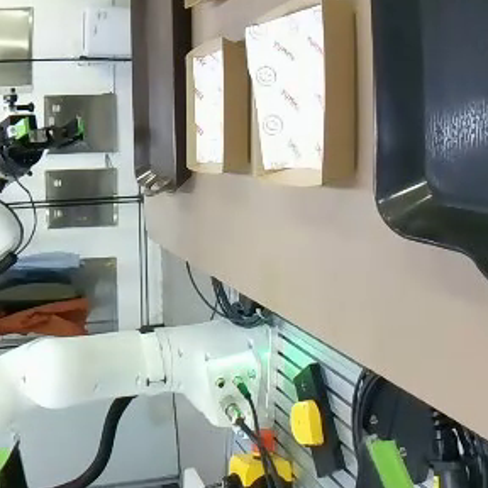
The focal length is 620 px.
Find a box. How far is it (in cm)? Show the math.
Position in the image: (231, 144)
Endpoints: (218, 39), (218, 171)
Span in pixels = 171 - 39 = 132 px
True span ≈ 14.4 cm
Distance from the camera = focal length × true span / span in pixels = 620 × 14.4 / 132 = 67.6 cm
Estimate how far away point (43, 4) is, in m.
3.967
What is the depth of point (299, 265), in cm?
53.2
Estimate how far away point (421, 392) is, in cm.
36.8
